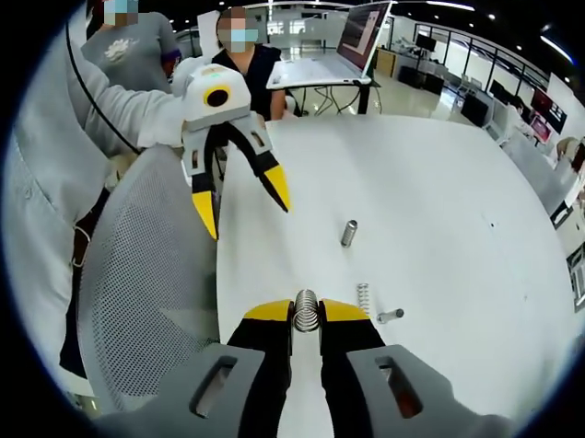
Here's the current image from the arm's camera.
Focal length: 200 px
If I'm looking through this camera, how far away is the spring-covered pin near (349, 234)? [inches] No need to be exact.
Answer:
About 10 inches.
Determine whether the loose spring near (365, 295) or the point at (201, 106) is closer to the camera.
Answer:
The point at (201, 106).
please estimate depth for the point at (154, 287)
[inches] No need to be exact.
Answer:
About 8 inches.
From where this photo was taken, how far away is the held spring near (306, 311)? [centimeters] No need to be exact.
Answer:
About 11 centimeters.
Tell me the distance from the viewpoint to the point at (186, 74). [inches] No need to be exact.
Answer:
About 6 inches.
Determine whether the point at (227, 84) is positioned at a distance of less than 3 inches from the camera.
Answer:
Nope.
